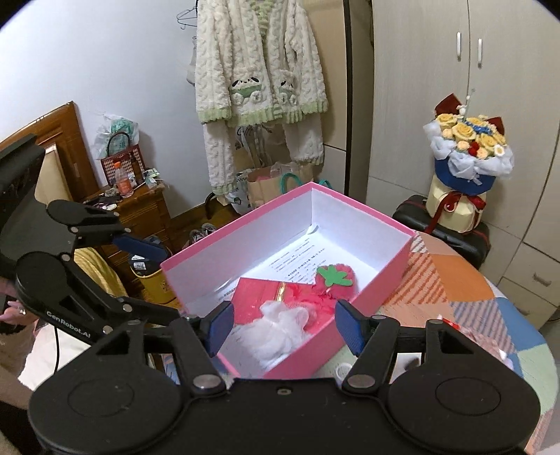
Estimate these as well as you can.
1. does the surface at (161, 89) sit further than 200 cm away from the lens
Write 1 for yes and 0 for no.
0
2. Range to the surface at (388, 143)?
89.5 cm
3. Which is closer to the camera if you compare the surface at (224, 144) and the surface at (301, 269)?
the surface at (301, 269)
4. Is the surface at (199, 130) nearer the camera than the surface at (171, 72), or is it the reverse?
the surface at (171, 72)
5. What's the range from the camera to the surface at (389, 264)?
28.7 cm
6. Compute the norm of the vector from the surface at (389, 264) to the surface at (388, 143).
78.9 cm
